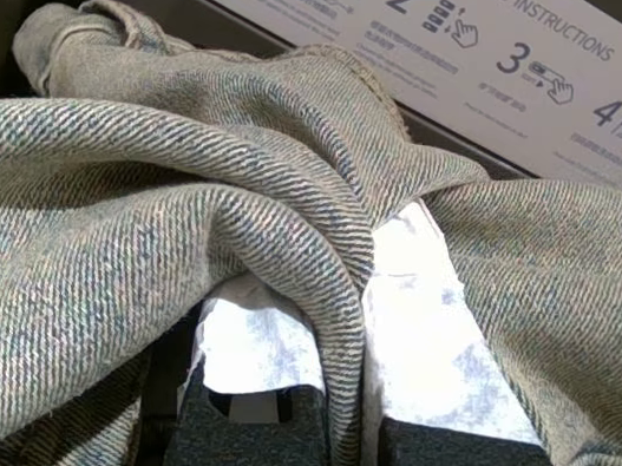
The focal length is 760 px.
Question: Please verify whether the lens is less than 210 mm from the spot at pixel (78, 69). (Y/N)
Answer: Y

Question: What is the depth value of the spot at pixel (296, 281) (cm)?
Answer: It's roughly 9.8 cm from the lens.

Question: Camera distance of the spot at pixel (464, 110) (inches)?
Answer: Roughly 16.8 in.

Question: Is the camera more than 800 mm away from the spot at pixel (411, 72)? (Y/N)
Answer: N

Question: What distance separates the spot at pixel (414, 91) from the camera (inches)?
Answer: About 16.5 in.

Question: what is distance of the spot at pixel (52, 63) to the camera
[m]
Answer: About 0.177 m from the camera.

